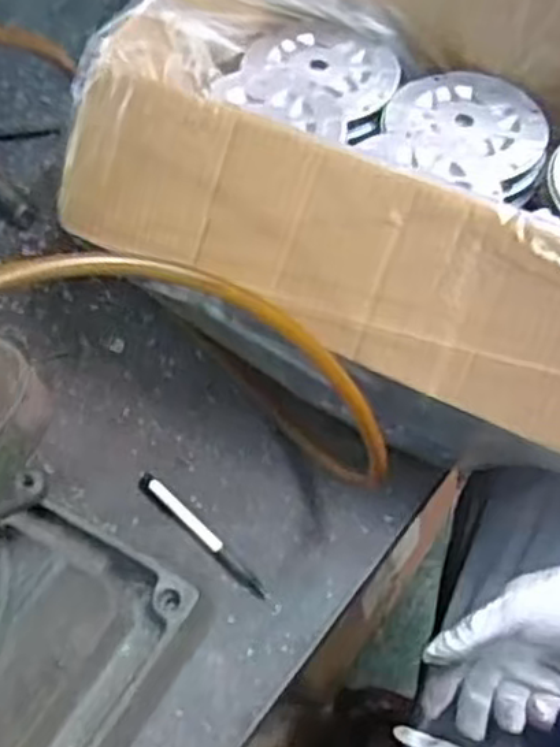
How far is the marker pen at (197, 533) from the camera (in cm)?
73.0
